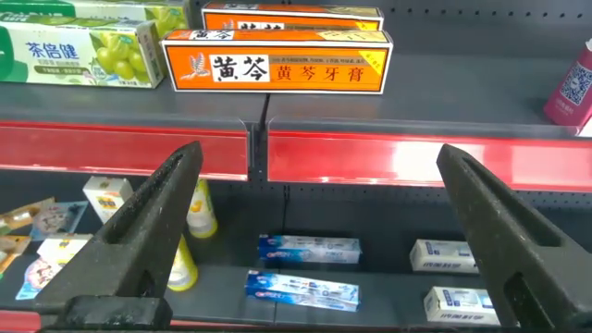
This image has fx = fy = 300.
Is point x=159, y=80 less than 70 centimetres away from where the picture was taken? (Y/N)
Answer:
Y
Is it point x=100, y=47 or point x=277, y=22 that's closer to the camera? Answer in a sentence.
Answer:
Comparing point x=100, y=47 with point x=277, y=22, the nearer to the camera is point x=100, y=47.
distance from camera to point x=537, y=54? Give it in cm. Answer in a sentence.
Answer:
From the look of it, point x=537, y=54 is 36.3 centimetres from the camera.
Depth order question: does point x=506, y=80 come after point x=312, y=296 going away from the camera? (Y/N)
Answer:
N
